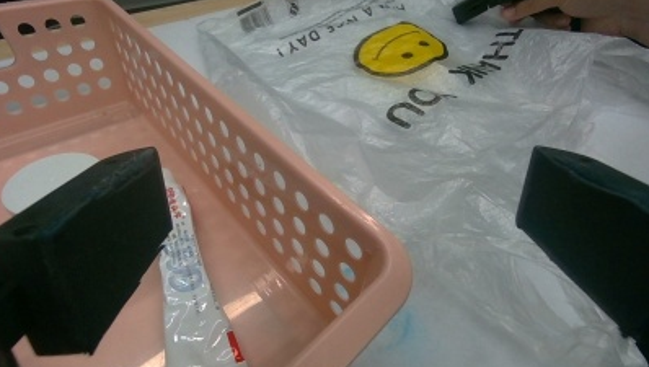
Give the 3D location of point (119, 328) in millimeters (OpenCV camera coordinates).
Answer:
(-99, 70, 171)

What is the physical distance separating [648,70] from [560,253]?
1.495 feet

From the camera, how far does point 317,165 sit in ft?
0.857

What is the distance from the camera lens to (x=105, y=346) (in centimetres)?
16.5

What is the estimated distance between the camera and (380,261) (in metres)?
0.118

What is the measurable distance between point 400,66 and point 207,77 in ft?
0.629

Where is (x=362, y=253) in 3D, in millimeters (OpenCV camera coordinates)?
(14, 25, 127)

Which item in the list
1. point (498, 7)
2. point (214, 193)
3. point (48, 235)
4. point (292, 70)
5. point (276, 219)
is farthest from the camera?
point (498, 7)

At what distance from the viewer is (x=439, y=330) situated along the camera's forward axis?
182 mm

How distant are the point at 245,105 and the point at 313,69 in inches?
3.34

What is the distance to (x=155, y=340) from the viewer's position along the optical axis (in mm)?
168

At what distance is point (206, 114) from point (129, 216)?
125mm

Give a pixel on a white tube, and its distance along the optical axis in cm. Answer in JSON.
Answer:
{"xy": [188, 287], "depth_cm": 17.3}

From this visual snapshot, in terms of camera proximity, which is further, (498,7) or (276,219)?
(498,7)

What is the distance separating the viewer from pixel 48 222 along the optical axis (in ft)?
0.175

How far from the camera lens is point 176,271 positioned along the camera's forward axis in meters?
0.178

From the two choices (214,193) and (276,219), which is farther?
(214,193)

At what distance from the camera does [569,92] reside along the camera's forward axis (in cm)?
35.5
